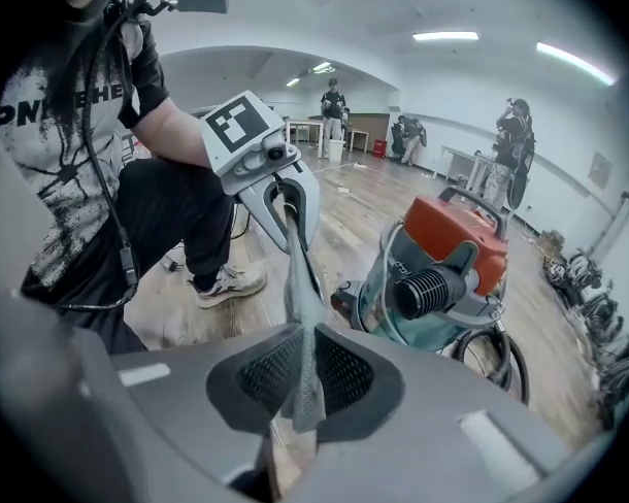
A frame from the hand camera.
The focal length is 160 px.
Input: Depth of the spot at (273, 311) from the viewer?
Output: Close to 53 cm.
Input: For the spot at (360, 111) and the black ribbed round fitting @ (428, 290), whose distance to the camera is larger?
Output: The spot at (360, 111) is more distant.
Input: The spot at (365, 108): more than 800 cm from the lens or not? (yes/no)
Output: no
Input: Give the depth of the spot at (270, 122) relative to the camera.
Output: 15 cm.
